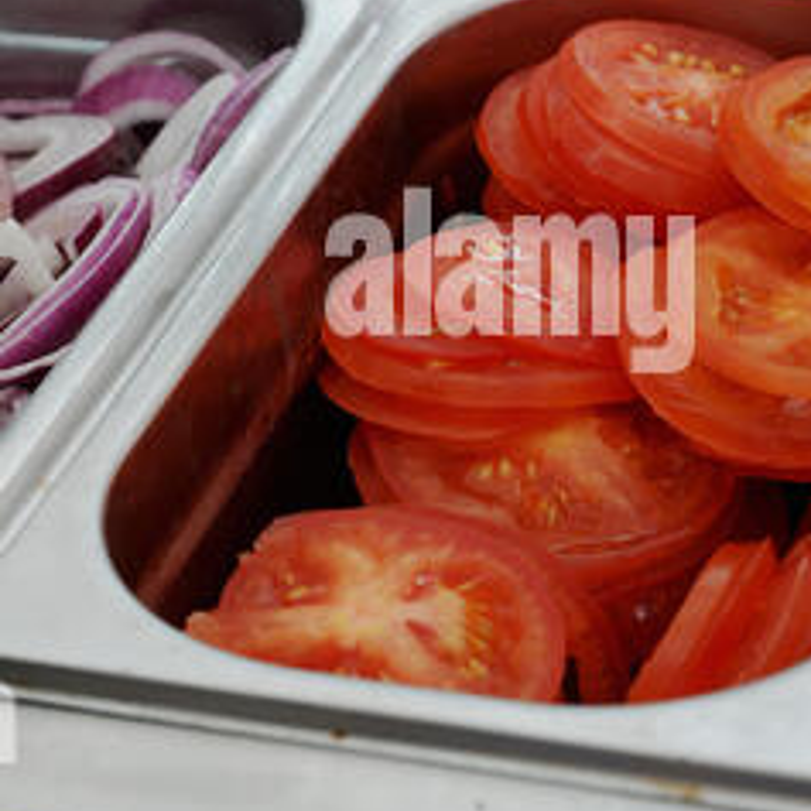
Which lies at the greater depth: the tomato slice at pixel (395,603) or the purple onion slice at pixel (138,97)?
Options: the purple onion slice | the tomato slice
the purple onion slice
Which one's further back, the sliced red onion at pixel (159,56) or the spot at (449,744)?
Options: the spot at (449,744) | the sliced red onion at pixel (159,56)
the sliced red onion at pixel (159,56)
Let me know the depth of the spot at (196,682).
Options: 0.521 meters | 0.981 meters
0.521 meters
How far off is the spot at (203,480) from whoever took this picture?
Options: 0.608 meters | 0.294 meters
0.608 meters
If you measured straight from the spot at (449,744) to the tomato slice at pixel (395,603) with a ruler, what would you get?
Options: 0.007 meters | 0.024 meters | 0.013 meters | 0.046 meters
0.046 meters
